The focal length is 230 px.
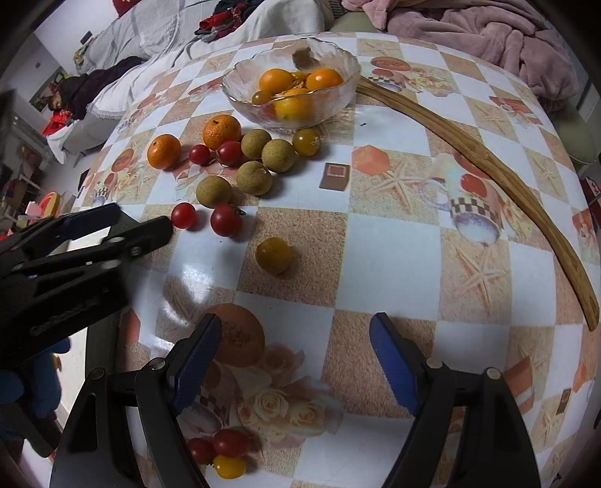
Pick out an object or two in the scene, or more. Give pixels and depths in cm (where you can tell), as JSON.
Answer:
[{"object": "long curved wooden stick", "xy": [488, 161]}, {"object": "yellow tomato", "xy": [273, 254], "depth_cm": 13.6}]

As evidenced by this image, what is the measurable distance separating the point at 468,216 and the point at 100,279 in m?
0.216

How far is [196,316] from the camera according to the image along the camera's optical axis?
0.497ft

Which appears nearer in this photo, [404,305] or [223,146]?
[404,305]

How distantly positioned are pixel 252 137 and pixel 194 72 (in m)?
0.302

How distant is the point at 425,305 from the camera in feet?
0.407

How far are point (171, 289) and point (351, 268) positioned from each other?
0.135 metres

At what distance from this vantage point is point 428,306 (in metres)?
0.123

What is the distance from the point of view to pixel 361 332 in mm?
128

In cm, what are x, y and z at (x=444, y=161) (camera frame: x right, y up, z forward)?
(12.3, 7.8, 14.9)

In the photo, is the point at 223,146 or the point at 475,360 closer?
the point at 475,360

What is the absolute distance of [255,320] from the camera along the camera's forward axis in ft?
0.468

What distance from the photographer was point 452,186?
14.1cm

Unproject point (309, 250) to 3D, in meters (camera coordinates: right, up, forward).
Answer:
(0.009, 0.004, 0.150)

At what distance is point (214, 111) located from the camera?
0.737ft

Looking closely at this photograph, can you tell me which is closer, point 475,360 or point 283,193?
point 475,360

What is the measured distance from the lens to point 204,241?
0.553 ft

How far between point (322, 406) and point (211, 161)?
0.716 ft
